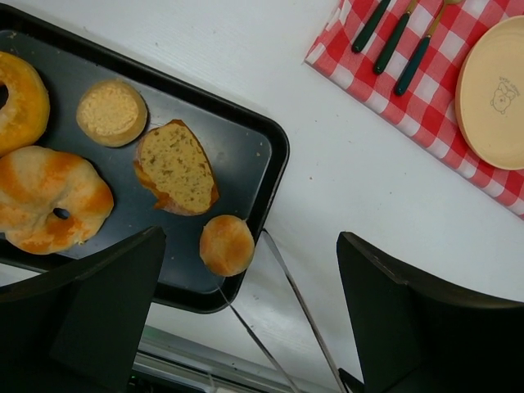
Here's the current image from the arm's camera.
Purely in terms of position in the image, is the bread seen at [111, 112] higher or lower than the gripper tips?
higher
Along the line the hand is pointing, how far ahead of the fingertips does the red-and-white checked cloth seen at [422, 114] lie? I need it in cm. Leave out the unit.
27.3
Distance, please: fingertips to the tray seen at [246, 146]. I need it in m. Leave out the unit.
0.247
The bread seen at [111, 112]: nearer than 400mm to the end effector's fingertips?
yes
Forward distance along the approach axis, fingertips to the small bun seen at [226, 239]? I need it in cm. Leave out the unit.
10.4
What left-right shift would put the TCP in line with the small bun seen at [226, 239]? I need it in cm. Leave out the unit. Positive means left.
3.3
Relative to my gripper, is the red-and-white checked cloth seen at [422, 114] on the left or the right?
right
